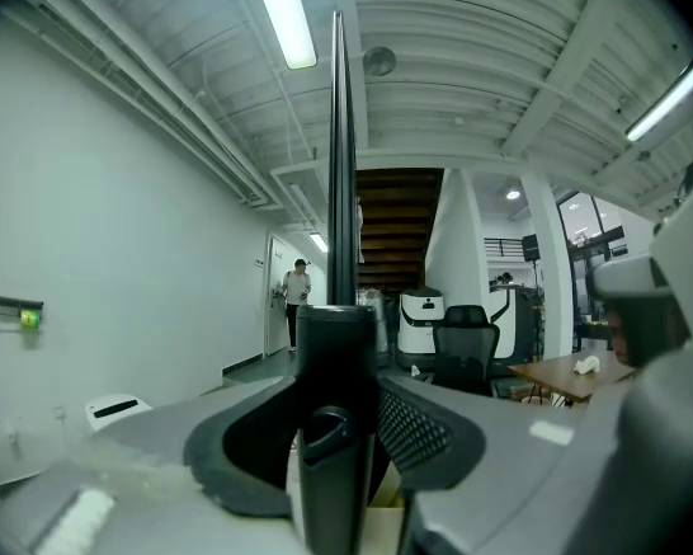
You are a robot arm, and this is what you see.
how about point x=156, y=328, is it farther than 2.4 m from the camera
no
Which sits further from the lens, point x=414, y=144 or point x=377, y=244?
point x=377, y=244
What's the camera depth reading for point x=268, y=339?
2.78 m
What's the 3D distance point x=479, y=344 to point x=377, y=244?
2.00 m
